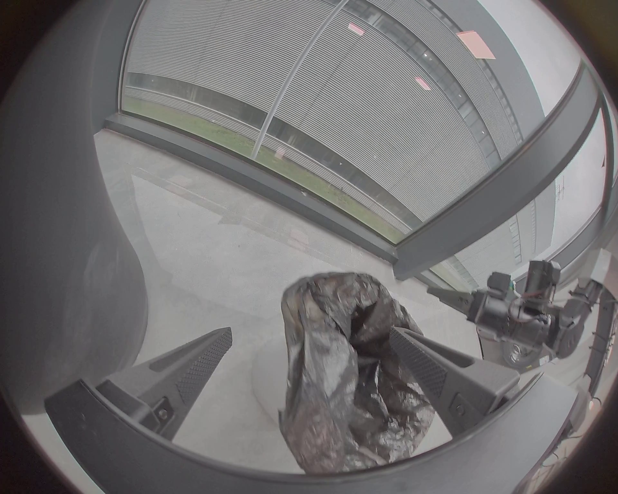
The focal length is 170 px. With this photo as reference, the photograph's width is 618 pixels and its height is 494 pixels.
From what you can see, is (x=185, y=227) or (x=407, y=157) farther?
(x=407, y=157)

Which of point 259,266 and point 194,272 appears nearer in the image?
point 194,272

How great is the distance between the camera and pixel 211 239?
35.4 cm

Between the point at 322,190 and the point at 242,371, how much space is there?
563mm

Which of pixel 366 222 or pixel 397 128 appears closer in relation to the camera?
pixel 397 128

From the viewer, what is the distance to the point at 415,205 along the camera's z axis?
0.566 meters

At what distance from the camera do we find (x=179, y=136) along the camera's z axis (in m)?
0.393

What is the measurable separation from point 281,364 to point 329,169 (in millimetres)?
552

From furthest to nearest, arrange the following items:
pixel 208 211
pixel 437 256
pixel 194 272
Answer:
pixel 437 256 > pixel 208 211 > pixel 194 272

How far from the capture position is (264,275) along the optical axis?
38.5 centimetres

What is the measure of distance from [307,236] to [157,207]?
16.55 inches

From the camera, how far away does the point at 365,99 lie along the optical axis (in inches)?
13.32

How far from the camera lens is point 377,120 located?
0.377 meters

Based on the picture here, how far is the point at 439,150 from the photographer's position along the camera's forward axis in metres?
0.400

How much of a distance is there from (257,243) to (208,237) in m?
0.120

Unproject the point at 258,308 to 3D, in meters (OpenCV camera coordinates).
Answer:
(-0.110, 0.129, 0.342)

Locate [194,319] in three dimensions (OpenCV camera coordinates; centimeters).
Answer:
(-21.7, 13.4, 26.3)

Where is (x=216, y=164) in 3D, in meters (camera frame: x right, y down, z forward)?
(-0.282, -0.254, 0.431)

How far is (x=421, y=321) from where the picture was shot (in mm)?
646

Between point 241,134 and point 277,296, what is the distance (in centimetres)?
48.9

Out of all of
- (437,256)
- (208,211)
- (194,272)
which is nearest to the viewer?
(194,272)

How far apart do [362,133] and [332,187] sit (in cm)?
20.3

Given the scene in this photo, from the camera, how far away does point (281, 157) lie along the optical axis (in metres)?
0.490
